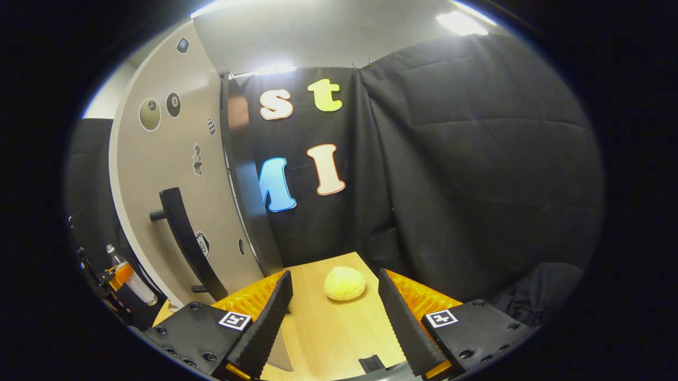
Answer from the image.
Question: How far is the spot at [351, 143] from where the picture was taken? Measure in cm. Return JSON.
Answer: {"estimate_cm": 104.7}

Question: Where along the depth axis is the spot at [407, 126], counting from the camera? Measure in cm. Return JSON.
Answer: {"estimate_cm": 84.3}

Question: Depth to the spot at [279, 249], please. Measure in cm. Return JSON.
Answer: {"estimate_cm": 92.3}

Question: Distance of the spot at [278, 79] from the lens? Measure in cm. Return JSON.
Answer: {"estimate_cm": 85.8}

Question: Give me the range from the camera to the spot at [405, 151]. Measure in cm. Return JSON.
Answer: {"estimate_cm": 88.6}

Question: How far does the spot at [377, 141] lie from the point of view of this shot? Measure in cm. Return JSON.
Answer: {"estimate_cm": 101.1}

